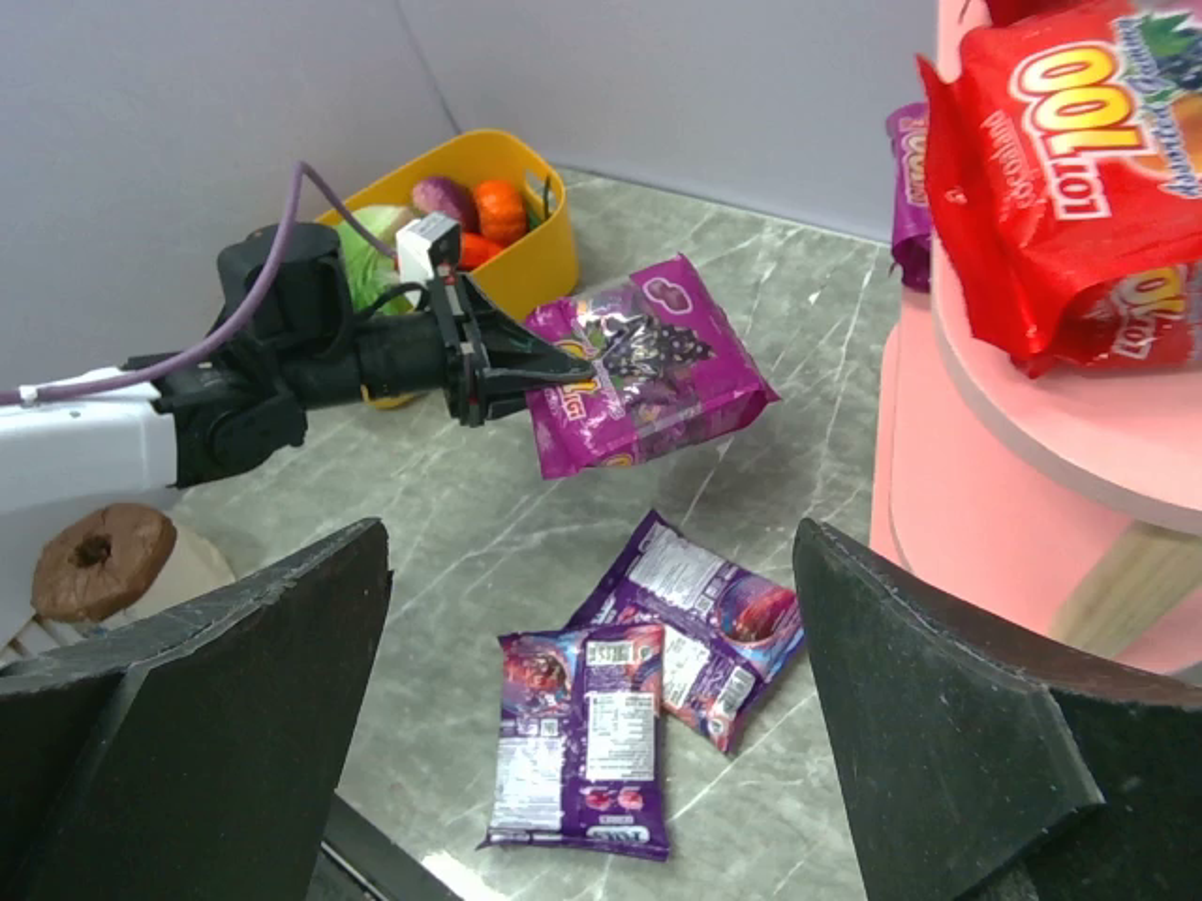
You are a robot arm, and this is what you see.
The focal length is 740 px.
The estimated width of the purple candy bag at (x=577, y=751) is 11.8 cm.
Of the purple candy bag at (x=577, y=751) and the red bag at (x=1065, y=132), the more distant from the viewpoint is the purple candy bag.
